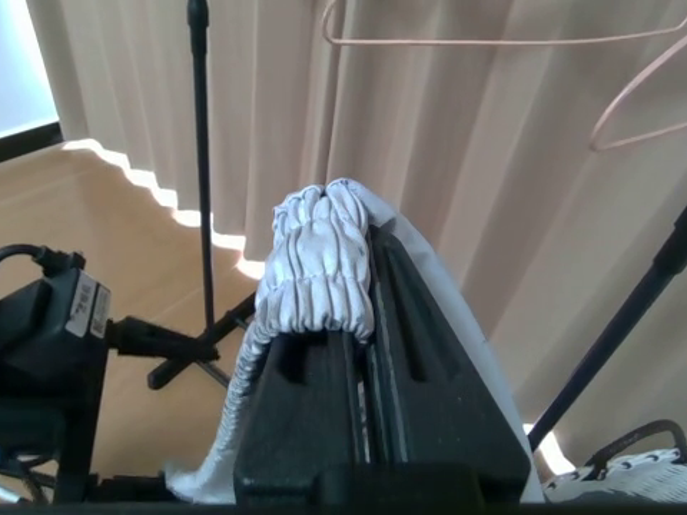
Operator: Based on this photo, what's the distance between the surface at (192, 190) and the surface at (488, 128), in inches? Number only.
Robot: 36
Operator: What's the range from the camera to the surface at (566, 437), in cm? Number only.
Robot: 104
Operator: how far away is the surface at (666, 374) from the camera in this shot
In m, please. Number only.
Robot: 0.88
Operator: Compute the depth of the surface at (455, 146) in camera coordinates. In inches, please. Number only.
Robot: 33
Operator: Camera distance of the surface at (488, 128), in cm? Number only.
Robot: 79
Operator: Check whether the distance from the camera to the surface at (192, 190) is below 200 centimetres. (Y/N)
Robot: Y
